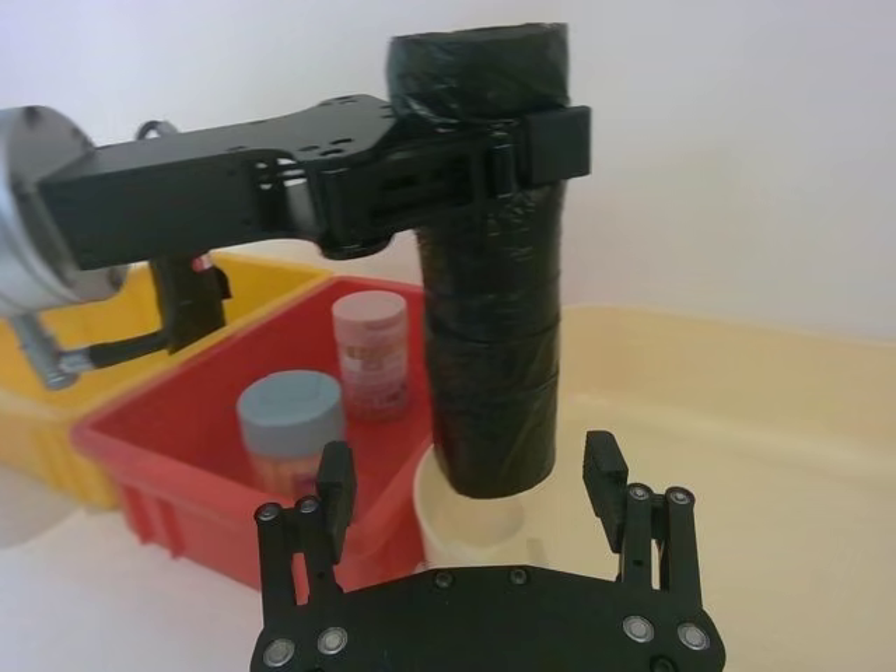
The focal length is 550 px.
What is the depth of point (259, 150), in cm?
14.0
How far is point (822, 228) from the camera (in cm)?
35.5
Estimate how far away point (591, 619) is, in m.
0.104
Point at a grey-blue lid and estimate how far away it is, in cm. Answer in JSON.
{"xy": [290, 413], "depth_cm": 25.6}
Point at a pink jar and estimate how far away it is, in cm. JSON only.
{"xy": [368, 318], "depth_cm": 34.8}
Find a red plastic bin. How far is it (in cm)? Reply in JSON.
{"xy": [165, 441], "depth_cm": 31.4}
